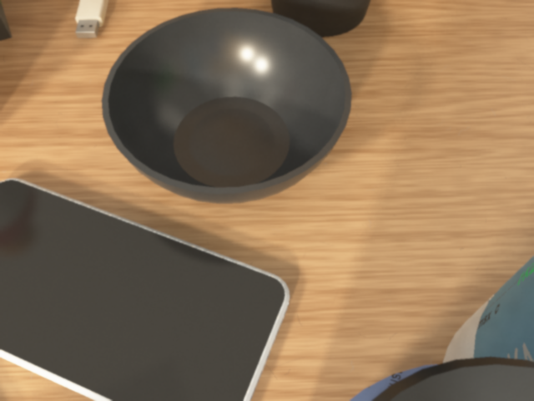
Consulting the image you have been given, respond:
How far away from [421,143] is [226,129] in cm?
10.7

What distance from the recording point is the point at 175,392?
20.4 centimetres

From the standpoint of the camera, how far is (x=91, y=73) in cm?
30.6

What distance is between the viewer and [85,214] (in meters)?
0.25

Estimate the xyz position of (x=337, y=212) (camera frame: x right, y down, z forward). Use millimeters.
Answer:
(35, 6, 257)

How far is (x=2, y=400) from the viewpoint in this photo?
0.21 meters

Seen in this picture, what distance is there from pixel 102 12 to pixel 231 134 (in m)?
0.13

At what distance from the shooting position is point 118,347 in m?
0.21

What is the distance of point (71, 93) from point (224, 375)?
0.19 m

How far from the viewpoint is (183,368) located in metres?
0.21

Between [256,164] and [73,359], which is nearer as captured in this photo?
[73,359]

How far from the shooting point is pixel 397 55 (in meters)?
0.32

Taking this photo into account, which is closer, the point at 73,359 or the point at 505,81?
the point at 73,359

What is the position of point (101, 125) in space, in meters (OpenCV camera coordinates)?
(-0.092, -0.041, 0.285)

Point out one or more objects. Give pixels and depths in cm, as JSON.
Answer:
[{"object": "USB stick", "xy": [90, 17], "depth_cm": 32.1}]

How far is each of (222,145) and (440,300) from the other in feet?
0.43

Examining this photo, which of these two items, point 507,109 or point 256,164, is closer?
point 256,164

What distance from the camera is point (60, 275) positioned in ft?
0.75
